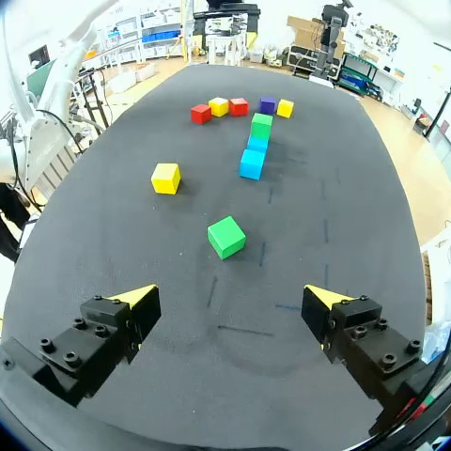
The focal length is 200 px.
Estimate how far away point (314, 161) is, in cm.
32.4
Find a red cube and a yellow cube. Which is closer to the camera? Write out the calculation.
Red cube: at (201, 112), depth ≈ 33.3 cm
Yellow cube: at (166, 176), depth ≈ 24.1 cm
Compare the depths: 24.1 < 33.3
Answer: yellow cube
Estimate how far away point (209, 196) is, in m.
0.266
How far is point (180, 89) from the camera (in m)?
0.457
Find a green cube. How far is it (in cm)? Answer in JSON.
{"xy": [262, 121], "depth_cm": 27.3}
